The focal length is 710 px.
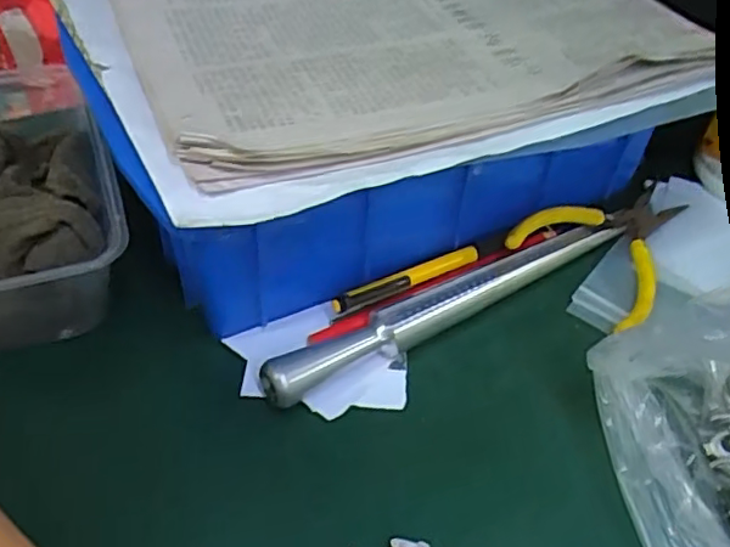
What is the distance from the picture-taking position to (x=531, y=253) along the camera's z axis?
377 millimetres

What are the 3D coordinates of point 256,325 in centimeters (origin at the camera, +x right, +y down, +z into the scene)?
(-5.3, 2.5, 34.6)

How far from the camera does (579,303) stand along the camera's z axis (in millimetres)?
371

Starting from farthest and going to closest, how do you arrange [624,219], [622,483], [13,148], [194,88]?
[624,219] > [13,148] > [194,88] > [622,483]

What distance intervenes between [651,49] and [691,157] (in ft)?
0.415

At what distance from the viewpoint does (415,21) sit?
373 millimetres

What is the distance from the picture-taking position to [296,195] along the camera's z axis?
0.898 ft

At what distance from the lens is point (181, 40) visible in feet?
1.147

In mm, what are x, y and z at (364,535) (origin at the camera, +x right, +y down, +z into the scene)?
(0, 101, 275)

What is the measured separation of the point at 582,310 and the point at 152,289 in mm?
220

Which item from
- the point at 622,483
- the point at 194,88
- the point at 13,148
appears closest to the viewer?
the point at 622,483

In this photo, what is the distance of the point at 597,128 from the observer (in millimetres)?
327

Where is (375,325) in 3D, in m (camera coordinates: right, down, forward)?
(0.005, 0.024, 0.332)

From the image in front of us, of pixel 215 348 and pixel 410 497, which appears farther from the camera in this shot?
pixel 215 348

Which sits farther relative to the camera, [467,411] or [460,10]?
[460,10]

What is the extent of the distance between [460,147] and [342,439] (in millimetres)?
136

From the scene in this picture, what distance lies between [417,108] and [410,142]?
0.81 inches

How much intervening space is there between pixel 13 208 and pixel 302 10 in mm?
178

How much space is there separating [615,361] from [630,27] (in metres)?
0.176

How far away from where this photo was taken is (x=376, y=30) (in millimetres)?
371

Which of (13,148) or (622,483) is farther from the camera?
(13,148)

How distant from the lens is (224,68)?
1.083 ft

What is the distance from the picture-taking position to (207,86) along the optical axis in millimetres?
320
